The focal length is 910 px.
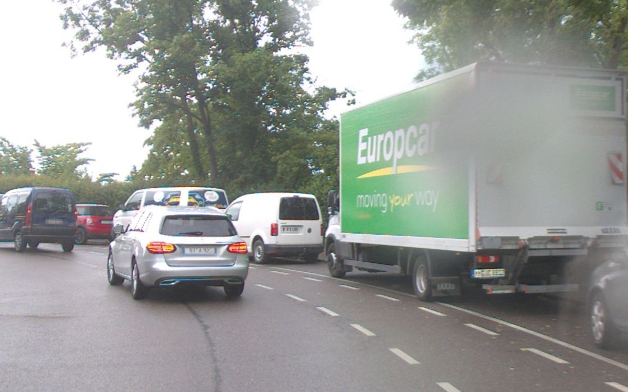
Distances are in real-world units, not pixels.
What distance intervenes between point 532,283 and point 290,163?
1817 centimetres

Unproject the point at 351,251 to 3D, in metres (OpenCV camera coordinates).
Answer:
(0.77, 1.08, 18.63)

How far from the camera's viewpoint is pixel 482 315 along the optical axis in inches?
497

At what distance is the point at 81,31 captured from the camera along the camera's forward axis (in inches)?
1519

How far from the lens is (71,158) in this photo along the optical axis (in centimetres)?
4499

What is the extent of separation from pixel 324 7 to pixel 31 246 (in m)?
15.8

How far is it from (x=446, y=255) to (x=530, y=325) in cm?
285

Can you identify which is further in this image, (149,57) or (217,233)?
(149,57)

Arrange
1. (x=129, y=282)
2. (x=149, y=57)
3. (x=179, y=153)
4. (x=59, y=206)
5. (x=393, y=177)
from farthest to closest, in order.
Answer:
(x=179, y=153) > (x=149, y=57) > (x=59, y=206) > (x=129, y=282) > (x=393, y=177)

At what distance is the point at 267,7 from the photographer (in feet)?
103

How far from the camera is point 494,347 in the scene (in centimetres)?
996

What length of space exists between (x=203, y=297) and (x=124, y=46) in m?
24.2

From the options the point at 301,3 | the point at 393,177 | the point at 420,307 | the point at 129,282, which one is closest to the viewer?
the point at 420,307

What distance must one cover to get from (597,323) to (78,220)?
791 inches

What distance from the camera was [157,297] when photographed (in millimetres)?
13941

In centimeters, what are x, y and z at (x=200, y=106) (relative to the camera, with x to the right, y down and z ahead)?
(-504, -382, 4132)

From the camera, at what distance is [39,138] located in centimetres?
4995

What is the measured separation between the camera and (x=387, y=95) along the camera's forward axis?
15.9 metres

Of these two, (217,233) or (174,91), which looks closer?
(217,233)

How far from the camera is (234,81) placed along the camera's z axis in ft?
105

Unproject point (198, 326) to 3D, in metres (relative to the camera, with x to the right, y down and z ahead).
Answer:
(-1.47, 1.60, 11.83)

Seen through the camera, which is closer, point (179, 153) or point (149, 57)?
point (149, 57)

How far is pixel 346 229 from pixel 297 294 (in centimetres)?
281
